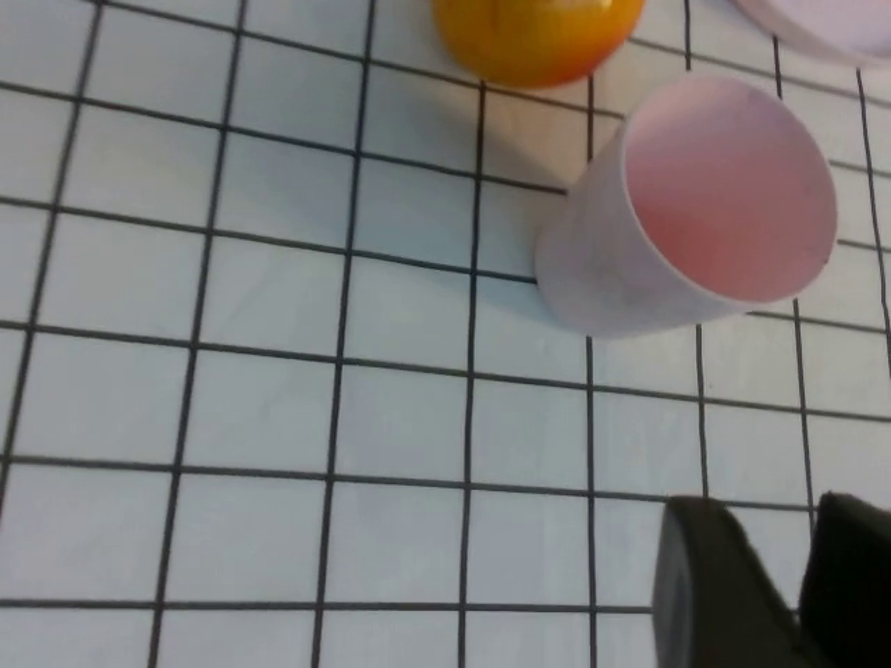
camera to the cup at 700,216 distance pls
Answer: 33.0 centimetres
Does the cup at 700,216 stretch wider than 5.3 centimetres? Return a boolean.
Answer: true
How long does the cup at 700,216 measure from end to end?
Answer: 10.6 centimetres
